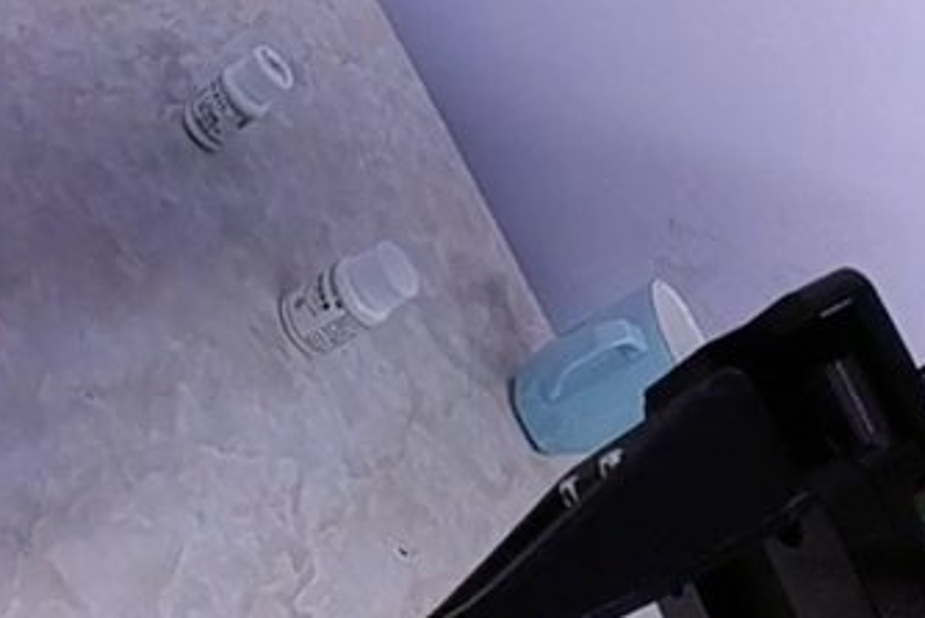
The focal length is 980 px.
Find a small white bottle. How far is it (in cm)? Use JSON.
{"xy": [358, 292], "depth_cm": 43.6}
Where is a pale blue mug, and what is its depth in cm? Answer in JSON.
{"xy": [580, 389], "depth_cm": 56.7}
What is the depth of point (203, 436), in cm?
37.3
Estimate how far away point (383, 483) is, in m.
0.455
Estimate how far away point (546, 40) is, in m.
0.776
